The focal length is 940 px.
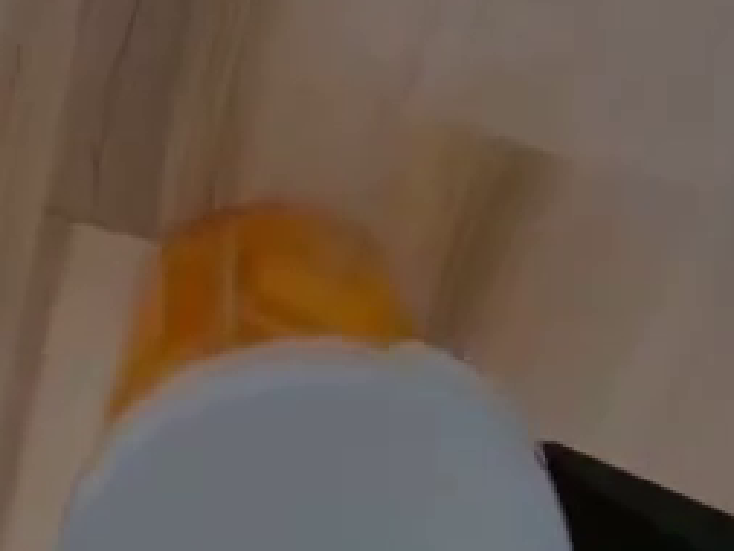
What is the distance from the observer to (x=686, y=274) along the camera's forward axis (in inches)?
5.99

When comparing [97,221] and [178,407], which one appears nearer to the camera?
[178,407]

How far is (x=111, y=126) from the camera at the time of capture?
0.129 meters

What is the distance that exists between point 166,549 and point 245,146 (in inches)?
2.78

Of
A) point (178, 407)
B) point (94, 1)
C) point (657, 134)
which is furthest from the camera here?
point (657, 134)

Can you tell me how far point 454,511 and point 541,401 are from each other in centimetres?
7.8

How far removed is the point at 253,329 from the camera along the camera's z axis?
8.4cm

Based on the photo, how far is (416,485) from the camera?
3.07 inches

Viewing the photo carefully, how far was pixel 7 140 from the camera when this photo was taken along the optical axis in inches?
4.97

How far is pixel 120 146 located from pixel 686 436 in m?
0.100

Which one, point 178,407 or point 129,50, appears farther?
point 129,50

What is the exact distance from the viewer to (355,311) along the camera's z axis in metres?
0.108

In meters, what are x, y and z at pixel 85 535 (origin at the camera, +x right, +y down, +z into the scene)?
(-0.023, 0.022, 0.075)

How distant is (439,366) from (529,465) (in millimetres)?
11

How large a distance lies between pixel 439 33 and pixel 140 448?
8.1cm

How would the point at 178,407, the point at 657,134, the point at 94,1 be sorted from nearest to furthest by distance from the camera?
1. the point at 178,407
2. the point at 94,1
3. the point at 657,134

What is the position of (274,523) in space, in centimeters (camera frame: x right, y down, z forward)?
(-0.8, 2.0, 7.6)

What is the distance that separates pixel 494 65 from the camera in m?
0.136

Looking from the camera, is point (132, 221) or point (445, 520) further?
point (132, 221)

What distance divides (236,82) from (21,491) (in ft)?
0.241

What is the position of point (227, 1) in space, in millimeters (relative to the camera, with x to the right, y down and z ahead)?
(-19, -37, 127)

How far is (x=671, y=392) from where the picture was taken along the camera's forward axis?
0.159 metres

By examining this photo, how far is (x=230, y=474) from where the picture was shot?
0.075 m
